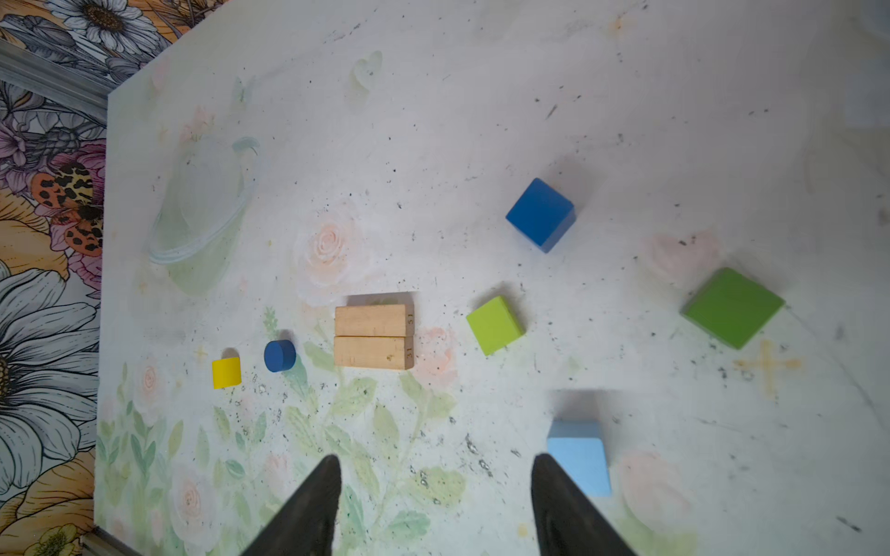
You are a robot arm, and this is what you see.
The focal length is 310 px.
The gripper tips — how far from the tan bars seen at 374,336? Approx. 176 mm
How far left/right must the TCP travel to sit in line with the light blue cube seen at 577,458? 82 mm to the right
What distance along the pointing axis separates the jaws from the dark green cube seen at 731,307? Approx. 79 mm
Does the end effector need a leftward or rightward shift to align with the dark green cube seen at 731,307? Right
Along the line the hand is pointing, how far ahead of the fingertips does the light blue cube seen at 577,458 lie? Approx. 57 mm
